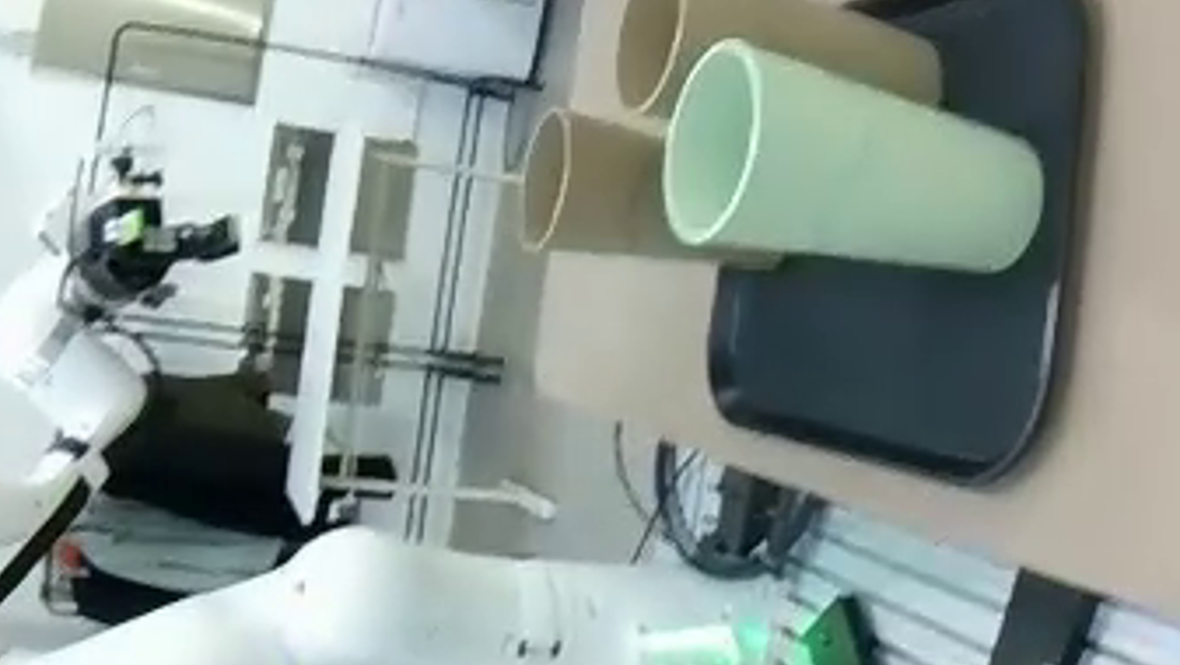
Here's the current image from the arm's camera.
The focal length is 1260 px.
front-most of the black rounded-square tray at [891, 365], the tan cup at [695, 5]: the tan cup
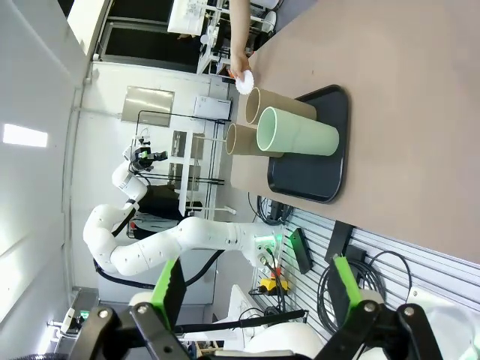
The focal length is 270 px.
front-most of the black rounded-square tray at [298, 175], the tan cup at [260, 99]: the tan cup
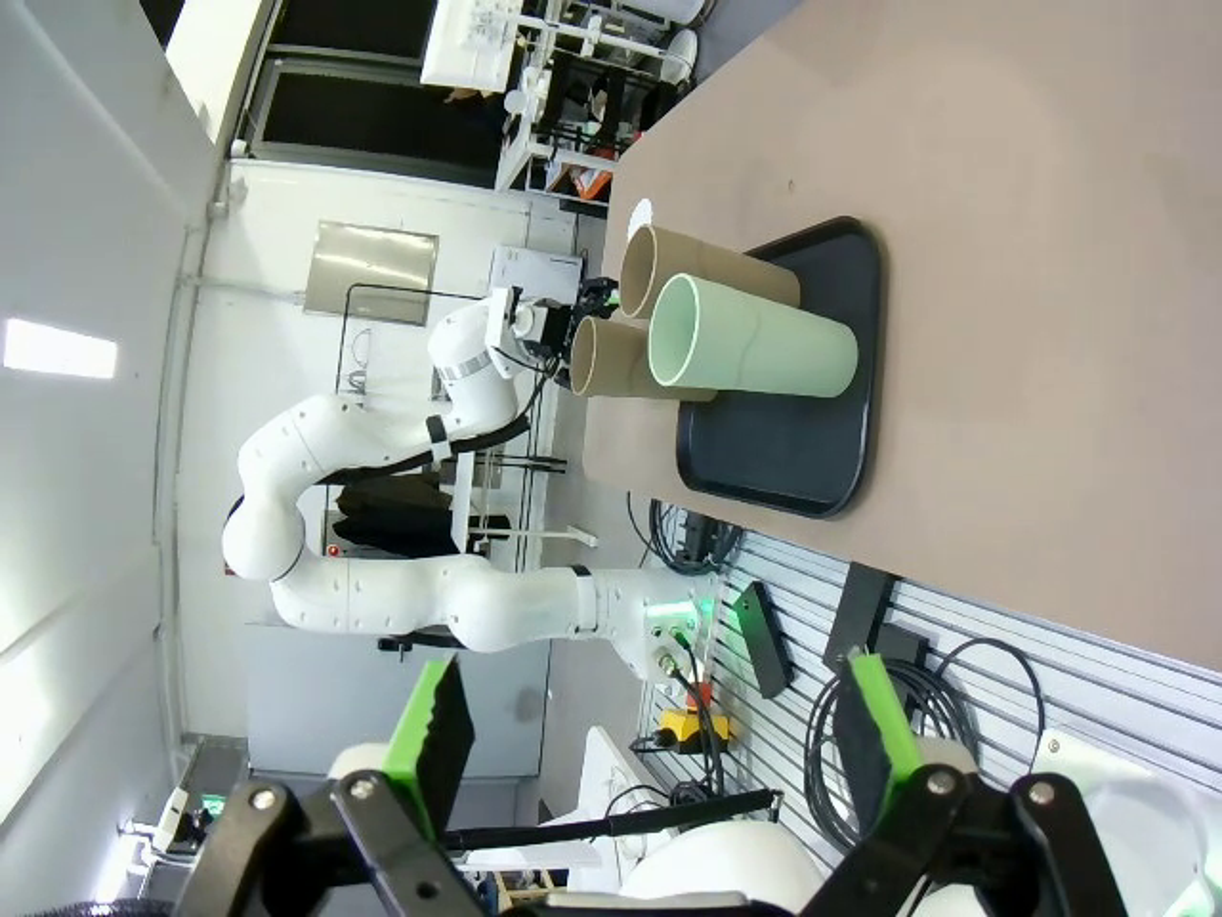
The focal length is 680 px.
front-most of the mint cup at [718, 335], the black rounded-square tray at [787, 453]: the mint cup
